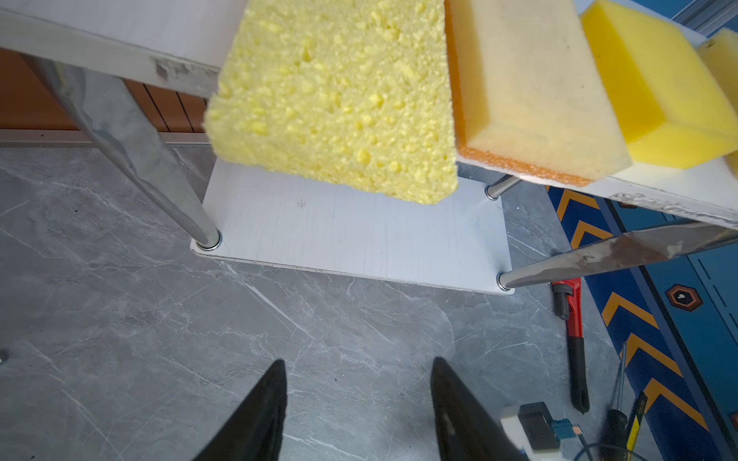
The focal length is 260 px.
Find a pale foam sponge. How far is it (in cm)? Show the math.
Position in the image: (329, 106)
Edge pixels: (210, 101), (451, 101)
Span in the image = 451 − 210 = 241 px
Actual span ≈ 8.1 cm
Depth = focal length × actual span ÷ span in the image = 260 × 8.1 ÷ 241 = 8.7 cm
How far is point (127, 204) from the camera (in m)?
0.38
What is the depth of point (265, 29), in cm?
8.4
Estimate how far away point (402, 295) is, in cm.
44.3
